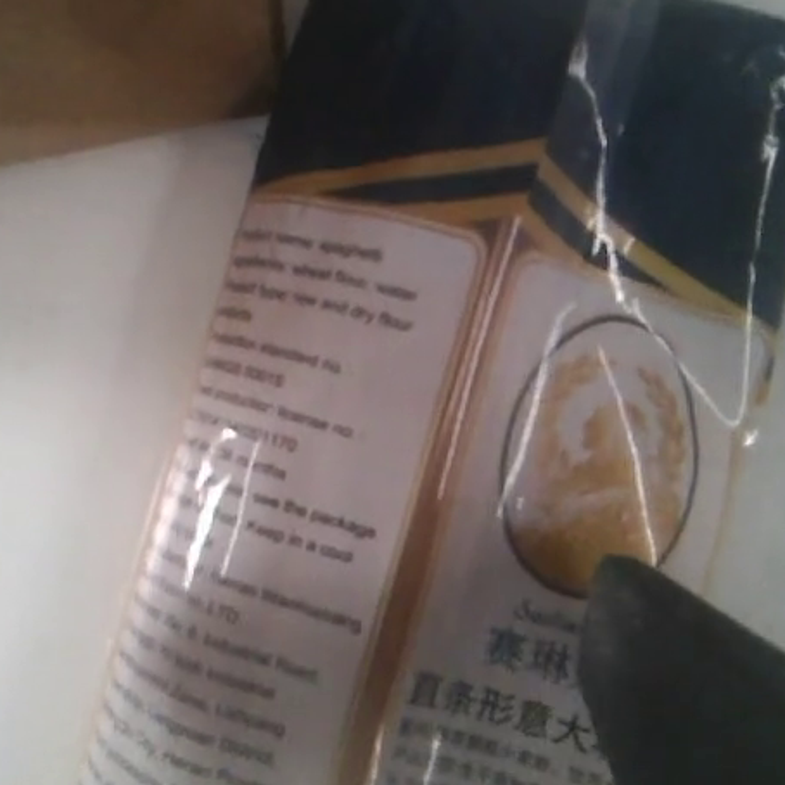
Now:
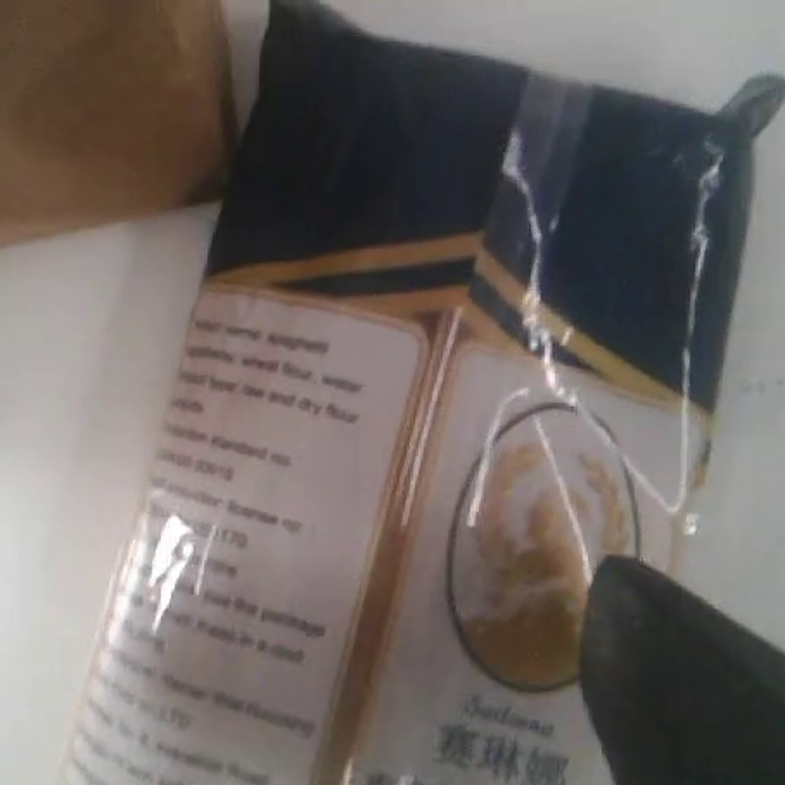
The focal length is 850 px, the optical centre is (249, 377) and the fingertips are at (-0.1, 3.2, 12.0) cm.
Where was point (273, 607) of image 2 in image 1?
[323, 509]
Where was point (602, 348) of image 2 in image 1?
[665, 260]
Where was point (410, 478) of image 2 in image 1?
[465, 387]
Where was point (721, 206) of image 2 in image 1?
out of view
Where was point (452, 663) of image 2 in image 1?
[503, 568]
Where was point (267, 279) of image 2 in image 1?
[319, 187]
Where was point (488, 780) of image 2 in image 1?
[537, 682]
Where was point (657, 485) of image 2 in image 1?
[717, 399]
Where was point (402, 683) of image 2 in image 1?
[452, 588]
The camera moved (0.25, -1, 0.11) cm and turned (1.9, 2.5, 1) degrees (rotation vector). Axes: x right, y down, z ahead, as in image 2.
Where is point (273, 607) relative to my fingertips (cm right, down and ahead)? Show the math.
Match in image 1: (323, 509)
Lens distortion: small
Without the rotation = (323, 509) rotated by (-1.9, -2.5, -1) degrees = (289, 537)
Disparity in y = 537 − 607 = -70 px
Pixels from centre = 537 − 377 = 160 px
Depth = (focal length × move down − pixels from centre × move ahead) / disparity = (850 × (-1) − 160 × 0.11) / (-70) = (-850 − 17.6) / (-70) = -867.6 / (-70) = 12.4 cm
Right of the camera = (x − centre x) × depth / focal length = (273 − 249) × 12.4 / 850 = 0.4 cm
Down from the camera = (y − centre y) × depth / focal length = (607 − 377) × 12.4 / 850 = 3.4 cm
Offset = (right, down, depth) − fingertips = (0.4, 3.4, 12.4) − (-0.1, 3.2, 12.0) = (0.5, 0.2, 0.4) cm
Would closing now pinch that exact spot? yes
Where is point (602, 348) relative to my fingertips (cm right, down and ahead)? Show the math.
Match in image 1: (665, 260)
Lens distortion: small
Without the rotation = (665, 260) rotated by (-1.9, -2.5, -1) degrees = (617, 284)
Disparity in y = 284 − 348 = -64 px
Pixels from centre = 284 − 377 = -93 px
Depth = (focal length × move down − pixels from centre × move ahead) / disparity = (850 × (-1) − (-93) × 0.11) / (-64) = (-850 − (-10.23)) / (-64) = -839.77 / (-64) = 13.1 cm
Right of the camera = (x − centre x) × depth / focal length = (602 − 249) × 13.1 / 850 = 5.4 cm
Down from the camera = (y − centre y) × depth / focal length = (348 − 377) × 13.1 / 850 = -0.4 cm
Offset = (right, down, depth) − fingertips = (5.4, -0.4, 13.1) − (-0.1, 3.2, 12.0) = (5.5, -3.6, 1.1) cm
Would closing now pinch that exact spot? no
